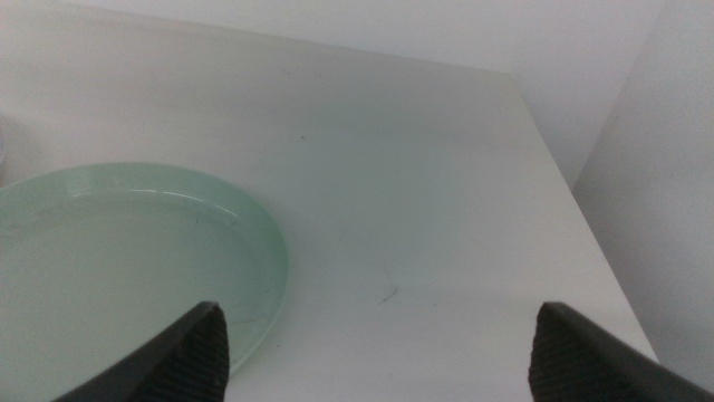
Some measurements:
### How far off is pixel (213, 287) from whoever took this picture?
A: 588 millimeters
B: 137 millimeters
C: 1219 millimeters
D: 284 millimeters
D

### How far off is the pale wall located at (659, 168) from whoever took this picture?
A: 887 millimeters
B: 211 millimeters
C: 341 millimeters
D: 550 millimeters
D

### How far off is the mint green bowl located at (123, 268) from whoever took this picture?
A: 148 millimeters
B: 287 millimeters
B

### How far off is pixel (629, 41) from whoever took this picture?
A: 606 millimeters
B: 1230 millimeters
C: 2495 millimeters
A

